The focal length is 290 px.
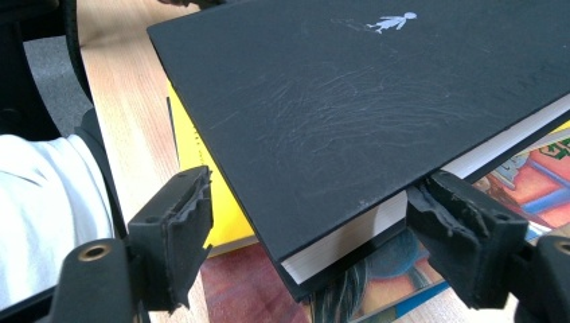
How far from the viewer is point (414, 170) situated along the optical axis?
0.084m

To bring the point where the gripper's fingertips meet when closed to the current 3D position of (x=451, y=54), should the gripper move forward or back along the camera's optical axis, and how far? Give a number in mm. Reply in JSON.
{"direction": "forward", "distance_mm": 22}

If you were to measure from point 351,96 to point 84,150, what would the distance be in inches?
11.53

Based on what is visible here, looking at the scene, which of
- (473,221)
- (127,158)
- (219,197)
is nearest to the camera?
(473,221)

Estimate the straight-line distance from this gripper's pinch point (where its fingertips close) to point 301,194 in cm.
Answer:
3.1

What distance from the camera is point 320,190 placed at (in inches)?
3.22

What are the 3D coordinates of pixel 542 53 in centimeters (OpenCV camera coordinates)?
(11.8, -5.0, 13.3)

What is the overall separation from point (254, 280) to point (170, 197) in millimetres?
68

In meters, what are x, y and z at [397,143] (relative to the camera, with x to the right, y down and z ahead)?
(0.035, -0.006, 0.090)

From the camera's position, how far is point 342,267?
0.406 feet

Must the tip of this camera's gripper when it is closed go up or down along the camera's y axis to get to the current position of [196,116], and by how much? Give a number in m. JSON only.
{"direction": "up", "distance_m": 0.024}

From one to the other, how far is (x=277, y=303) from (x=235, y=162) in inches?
2.64

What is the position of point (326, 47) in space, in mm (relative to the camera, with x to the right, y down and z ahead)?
(19, -52, 131)

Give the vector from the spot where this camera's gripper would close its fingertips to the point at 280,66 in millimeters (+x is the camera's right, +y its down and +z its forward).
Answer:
(-10, -48, 10)

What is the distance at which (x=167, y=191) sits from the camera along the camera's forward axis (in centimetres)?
7.8

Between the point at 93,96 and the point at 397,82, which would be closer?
the point at 397,82

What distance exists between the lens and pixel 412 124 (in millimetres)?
94

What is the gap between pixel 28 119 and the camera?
0.404m

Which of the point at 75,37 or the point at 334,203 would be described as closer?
the point at 334,203

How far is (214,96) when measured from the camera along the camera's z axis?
10.9cm

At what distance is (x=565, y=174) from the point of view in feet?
0.502

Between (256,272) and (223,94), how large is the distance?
0.251ft

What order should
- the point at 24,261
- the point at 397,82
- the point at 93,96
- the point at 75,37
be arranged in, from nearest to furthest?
the point at 397,82 → the point at 24,261 → the point at 93,96 → the point at 75,37

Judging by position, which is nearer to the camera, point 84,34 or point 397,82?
point 397,82

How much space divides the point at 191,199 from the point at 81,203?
0.729 feet

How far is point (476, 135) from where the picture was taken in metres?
0.108

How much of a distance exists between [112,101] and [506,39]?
294 millimetres
